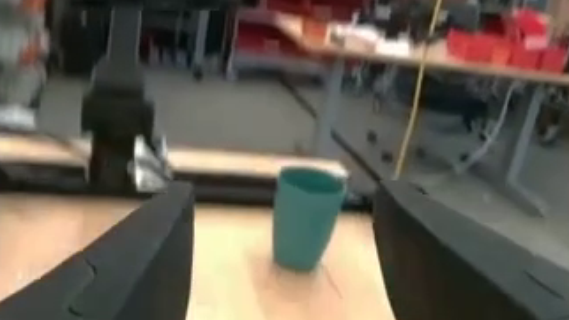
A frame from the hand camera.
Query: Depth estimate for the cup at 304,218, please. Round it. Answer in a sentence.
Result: The distance from the camera to the cup at 304,218 comes out to 63 cm.
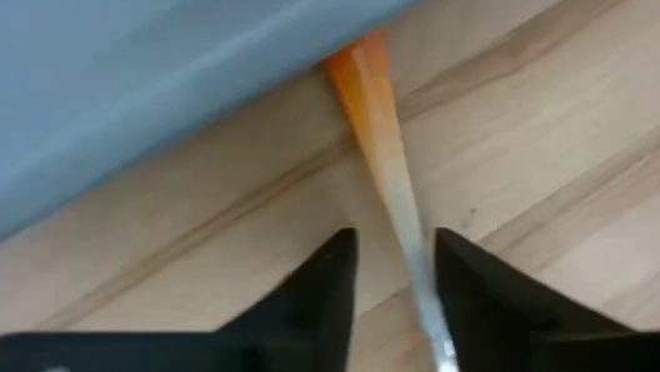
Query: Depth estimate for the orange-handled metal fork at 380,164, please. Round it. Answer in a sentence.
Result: The distance from the camera to the orange-handled metal fork at 380,164 comes out to 9 cm.
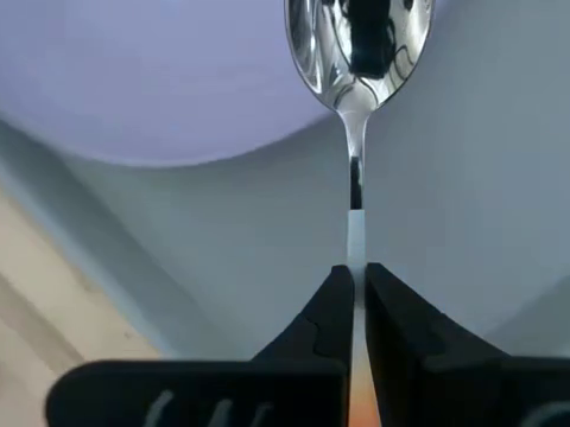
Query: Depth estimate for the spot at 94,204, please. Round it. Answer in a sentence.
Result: The distance from the camera to the spot at 94,204 comes out to 21 cm.
